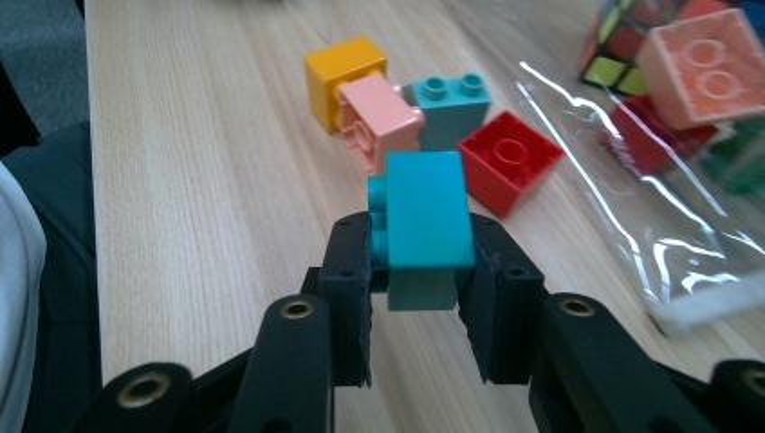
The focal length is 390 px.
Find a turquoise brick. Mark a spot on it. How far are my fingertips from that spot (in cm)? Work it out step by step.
Where the fingertips would meet: at (413, 246), depth: about 11.2 cm
Turquoise brick: at (417, 195), depth: about 9.6 cm
Forward = object depth - fingertip depth = 9.6 - 11.2 = -1.6 cm
Right of the fingertips: about 0.0 cm
Down from the fingertips: about -1.4 cm
Total distance = sqrt(forward^2 + right^2 + down^2) = sqrt((-1.6)^2 + 0.0^2 + (-1.4)^2) = 2.1 cm
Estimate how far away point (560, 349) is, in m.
0.06
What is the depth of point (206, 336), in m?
0.14
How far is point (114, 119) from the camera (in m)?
0.18
